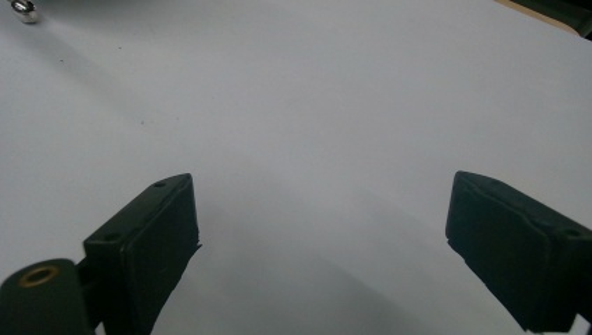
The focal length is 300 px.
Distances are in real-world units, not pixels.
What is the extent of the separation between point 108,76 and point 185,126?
0.052 metres

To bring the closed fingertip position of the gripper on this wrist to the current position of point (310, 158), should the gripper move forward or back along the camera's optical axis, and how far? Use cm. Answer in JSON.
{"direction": "forward", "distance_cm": 4.3}

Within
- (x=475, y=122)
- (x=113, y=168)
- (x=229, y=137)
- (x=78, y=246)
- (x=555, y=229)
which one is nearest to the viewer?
(x=555, y=229)

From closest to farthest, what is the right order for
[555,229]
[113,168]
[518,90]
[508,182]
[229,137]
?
[555,229]
[113,168]
[229,137]
[508,182]
[518,90]

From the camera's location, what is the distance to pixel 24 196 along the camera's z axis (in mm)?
114

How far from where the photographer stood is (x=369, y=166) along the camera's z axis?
0.527ft

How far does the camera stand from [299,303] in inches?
4.48

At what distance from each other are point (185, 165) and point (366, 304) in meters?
0.097

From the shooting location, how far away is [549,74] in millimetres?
272

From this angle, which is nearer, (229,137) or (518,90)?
(229,137)

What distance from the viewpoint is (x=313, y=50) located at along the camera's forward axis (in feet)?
0.694

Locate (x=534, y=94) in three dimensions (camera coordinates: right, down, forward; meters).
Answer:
(0.195, -0.060, 0.246)

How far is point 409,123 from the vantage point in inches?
7.44

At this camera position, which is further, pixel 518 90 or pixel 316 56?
pixel 518 90

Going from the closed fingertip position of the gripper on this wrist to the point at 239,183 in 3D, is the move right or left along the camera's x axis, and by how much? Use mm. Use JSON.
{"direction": "left", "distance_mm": 34}

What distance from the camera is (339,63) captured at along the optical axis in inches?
8.25

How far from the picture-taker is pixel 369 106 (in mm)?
189

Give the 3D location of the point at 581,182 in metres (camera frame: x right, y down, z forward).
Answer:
(0.183, 0.010, 0.193)

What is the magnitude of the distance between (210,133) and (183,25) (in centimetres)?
9.3

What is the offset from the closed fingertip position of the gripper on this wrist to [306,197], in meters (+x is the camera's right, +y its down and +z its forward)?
(-0.004, 0.008, 0.029)

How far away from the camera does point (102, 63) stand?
16.2 centimetres

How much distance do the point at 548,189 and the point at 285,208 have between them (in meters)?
0.164

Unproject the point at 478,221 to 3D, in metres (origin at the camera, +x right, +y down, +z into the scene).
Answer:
(0.049, 0.014, 0.080)

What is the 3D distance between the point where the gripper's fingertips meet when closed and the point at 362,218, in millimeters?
40

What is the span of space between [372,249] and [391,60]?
0.154 metres

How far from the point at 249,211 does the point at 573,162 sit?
221mm

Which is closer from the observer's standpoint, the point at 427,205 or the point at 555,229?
the point at 555,229
